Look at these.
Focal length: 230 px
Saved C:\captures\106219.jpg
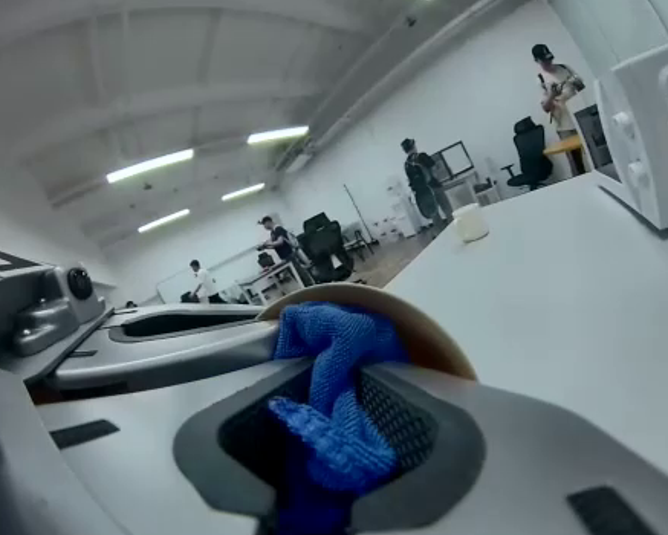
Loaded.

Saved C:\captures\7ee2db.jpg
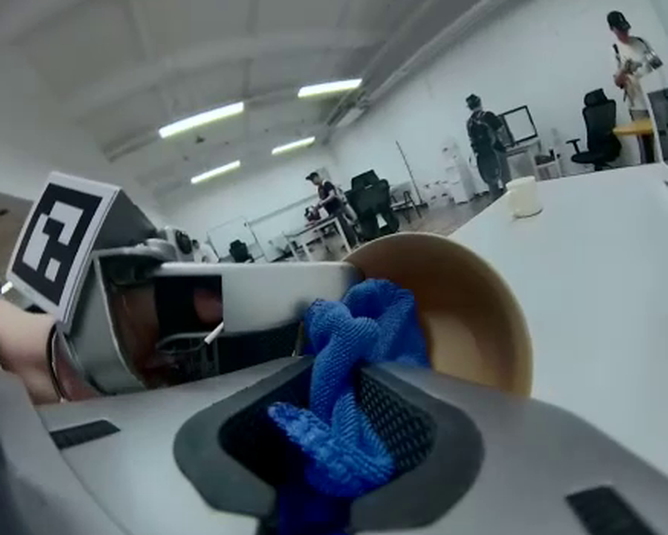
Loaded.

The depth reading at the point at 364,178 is 2.40 m.
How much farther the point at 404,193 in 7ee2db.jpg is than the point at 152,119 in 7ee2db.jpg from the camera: 1.88 m.
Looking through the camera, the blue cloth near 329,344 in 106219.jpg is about 0.10 m away.
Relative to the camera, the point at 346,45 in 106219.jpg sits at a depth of 2.64 m.
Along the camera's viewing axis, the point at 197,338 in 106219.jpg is 0.09 m out.
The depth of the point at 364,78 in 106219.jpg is 3.01 m.
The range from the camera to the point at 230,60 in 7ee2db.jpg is 2.32 m.
